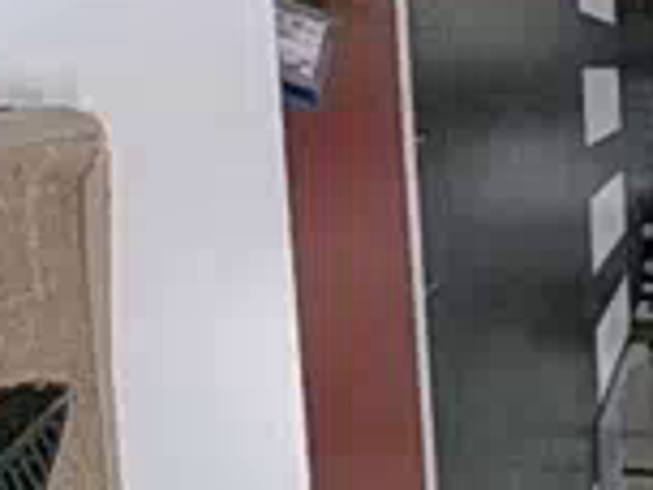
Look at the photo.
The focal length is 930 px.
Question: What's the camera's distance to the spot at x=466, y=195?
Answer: Around 3.730 metres.

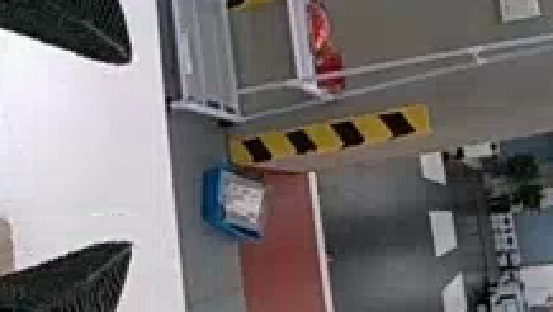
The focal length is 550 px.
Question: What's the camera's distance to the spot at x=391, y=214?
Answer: Around 4.675 metres.

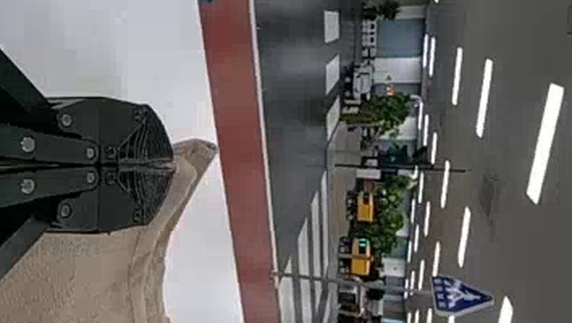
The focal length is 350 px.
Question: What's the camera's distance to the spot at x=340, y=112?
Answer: Around 8.713 metres.

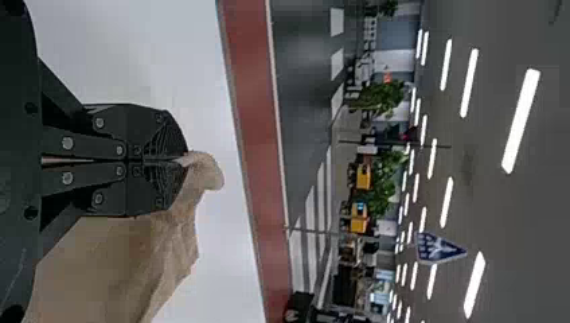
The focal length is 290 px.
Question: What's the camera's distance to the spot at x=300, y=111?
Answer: Around 4.155 metres.

